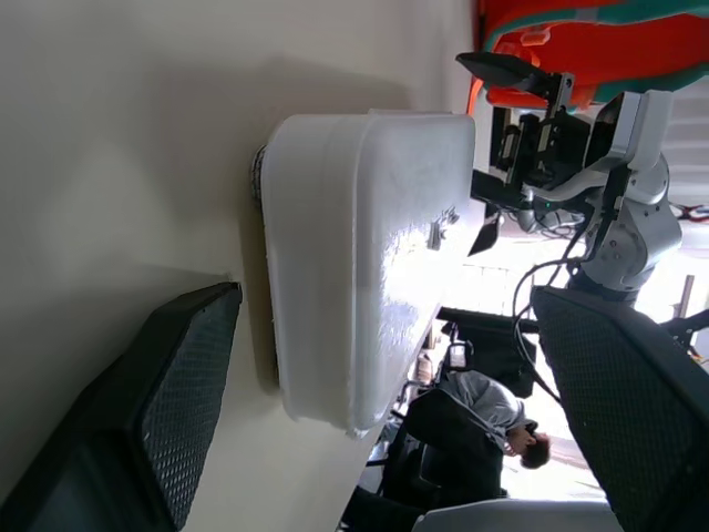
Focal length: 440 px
> distance from the surface at (301, 213) to the surface at (625, 115) (inches)? Round it. Return JSON.
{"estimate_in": 10}
> In terms of distance to the camera, which is greater: the surface at (625, 115) or the surface at (211, 343)? Return JSON.
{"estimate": "surface at (625, 115)"}
> Compared with the surface at (637, 498), is the surface at (256, 88) farther from the camera? Return JSON.
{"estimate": true}
> The surface at (256, 88) is how far from the surface at (211, 343) (inches)? Round it. Return JSON.
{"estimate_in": 2}
> Measure the surface at (311, 231) to the surface at (637, 498), straight line. Use inches. Round it. Return JSON.
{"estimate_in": 3}
> What's the distance to the surface at (290, 57) from the camera position (inches)? Round it. Return JSON.
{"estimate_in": 4}
> What is the distance between the camera and the surface at (311, 231) (inches)? Round it. Return JSON.
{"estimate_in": 4}
